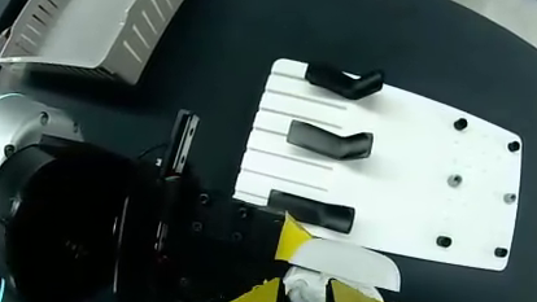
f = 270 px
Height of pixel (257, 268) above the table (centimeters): 11.9
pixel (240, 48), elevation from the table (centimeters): 0.0
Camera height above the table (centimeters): 24.9
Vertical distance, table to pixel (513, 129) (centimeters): 0.0
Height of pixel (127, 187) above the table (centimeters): 12.9
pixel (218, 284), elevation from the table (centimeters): 11.8
